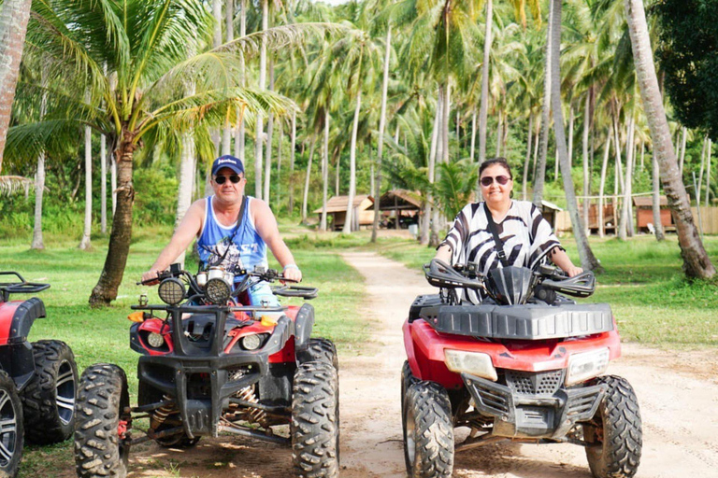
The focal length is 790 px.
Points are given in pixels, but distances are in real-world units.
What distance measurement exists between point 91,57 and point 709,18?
11.7 meters

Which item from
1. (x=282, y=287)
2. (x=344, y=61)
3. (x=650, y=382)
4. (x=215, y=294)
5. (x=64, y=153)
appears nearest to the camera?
(x=215, y=294)

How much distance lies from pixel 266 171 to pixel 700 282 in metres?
29.4

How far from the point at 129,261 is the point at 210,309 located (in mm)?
22016

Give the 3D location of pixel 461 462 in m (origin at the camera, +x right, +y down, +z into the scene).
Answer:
(0.63, 1.37, 4.84)

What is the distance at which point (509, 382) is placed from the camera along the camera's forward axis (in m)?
3.94

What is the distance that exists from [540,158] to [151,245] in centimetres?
2257

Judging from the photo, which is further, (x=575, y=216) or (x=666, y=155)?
(x=575, y=216)

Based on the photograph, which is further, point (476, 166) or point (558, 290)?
point (476, 166)

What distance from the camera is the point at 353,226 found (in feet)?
173

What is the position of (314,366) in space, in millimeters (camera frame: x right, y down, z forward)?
(-240, 691, 4266)

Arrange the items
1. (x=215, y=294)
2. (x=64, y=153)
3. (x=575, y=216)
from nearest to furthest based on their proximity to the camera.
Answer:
1. (x=215, y=294)
2. (x=64, y=153)
3. (x=575, y=216)

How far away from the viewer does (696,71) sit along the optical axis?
17.2 meters

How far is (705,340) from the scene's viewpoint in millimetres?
9516

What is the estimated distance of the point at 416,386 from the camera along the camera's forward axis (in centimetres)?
418

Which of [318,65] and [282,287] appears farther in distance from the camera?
[318,65]

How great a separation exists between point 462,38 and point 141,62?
59.4ft

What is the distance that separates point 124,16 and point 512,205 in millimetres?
9226

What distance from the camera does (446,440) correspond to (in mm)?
3945

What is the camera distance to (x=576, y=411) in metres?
3.90

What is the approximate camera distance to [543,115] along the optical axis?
20.5 metres

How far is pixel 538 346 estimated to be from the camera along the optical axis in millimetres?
4000

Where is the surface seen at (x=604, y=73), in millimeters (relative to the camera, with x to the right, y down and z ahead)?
(9643, -6521, 30953)
